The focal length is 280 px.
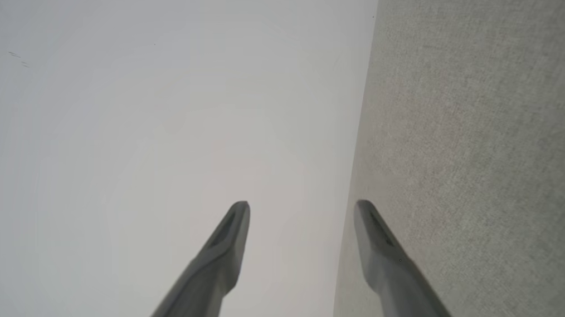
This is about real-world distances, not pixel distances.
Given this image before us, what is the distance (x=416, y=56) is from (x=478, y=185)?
0.123 meters

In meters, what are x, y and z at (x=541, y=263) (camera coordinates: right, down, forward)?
(0.121, 0.049, 0.118)

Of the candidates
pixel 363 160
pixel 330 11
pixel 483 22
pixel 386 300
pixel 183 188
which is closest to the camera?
pixel 386 300

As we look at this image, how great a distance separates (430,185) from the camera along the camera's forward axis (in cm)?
20.1

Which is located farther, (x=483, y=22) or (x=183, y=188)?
(x=183, y=188)

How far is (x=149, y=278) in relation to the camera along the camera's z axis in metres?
0.759

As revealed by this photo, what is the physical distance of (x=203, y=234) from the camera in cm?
72.0

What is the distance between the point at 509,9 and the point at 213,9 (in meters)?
0.492

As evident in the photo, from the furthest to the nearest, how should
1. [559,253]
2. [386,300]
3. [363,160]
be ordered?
[363,160] → [559,253] → [386,300]

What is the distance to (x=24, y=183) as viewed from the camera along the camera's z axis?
25.28 inches

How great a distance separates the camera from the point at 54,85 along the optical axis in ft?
1.812

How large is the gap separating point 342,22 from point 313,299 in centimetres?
75.6

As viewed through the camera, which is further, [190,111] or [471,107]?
[190,111]

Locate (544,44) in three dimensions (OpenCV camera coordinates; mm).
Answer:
(118, -51, 114)

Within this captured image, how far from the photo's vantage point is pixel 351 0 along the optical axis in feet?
1.621

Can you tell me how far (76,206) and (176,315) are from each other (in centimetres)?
76.0

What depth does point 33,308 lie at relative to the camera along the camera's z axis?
2.686ft

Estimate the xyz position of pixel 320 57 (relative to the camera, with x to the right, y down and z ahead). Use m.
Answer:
(0.075, -0.199, 0.541)

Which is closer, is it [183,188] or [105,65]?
[105,65]

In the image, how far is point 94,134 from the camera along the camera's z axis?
60.0 centimetres

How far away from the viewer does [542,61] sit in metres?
0.115

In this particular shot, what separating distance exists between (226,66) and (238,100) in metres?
0.072

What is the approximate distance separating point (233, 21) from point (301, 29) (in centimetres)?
12.8
